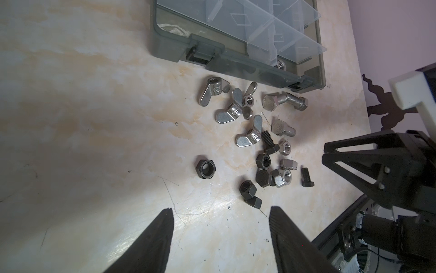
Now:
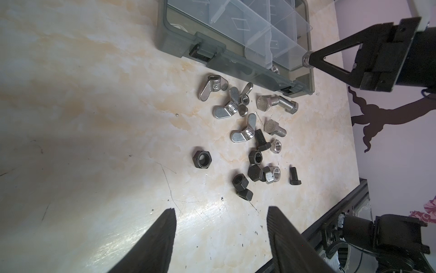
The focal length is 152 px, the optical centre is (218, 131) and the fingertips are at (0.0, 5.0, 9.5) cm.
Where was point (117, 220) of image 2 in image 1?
[119, 240]
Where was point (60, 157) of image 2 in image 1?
[56, 179]
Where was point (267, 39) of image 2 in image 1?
[271, 33]
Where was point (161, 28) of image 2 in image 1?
[153, 34]
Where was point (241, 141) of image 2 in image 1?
[247, 145]
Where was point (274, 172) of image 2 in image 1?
[284, 175]
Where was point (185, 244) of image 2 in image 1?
[192, 259]
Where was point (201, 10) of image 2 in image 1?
[197, 8]
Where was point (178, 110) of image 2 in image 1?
[178, 118]
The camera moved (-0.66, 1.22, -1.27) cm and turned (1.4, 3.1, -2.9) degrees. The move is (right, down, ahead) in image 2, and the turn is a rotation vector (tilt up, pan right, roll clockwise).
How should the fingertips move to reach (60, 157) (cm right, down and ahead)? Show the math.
Match in image 1: (56, 179)
Lens distortion: small
Without the rotation = (56, 179) rotated by (-1.4, -3.1, 2.9) degrees = (33, 177)
Parallax in x = 33 − 60 = -27 px
Pixels from centre = 33 − 218 = -185 px
Depth = (focal length × move right − pixels from centre × move ahead) / parallax = (152 × (-0.66) − (-185) × (-1.27)) / (-27) = (-100.32 − 234.95) / (-27) = -335.27 / (-27) = 12.4 cm
Right of the camera ≈ -13.0 cm
Down from the camera ≈ 1.9 cm
From the fingertips = (right, down, depth) − fingertips = (-13.0, 1.9, 12.4) − (0.0, 5.0, 9.5) = (-13.0, -3.1, 2.9) cm
Between the fingers? no
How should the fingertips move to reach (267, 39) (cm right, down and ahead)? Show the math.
Match in image 1: (271, 33)
Lens distortion: small
Without the rotation = (271, 33) rotated by (-1.4, -3.1, 2.9) degrees = (266, 42)
Parallax in y = 42 − 39 = 3 px, too small to triangulate
Depth ≈ 22.2 cm
Right of the camera ≈ 7.2 cm
Down from the camera ≈ -12.6 cm
From the fingertips = (right, down, depth) − fingertips = (7.2, -12.6, 22.2) − (0.0, 5.0, 9.5) = (7.2, -17.6, 12.7) cm
Between the fingers? no
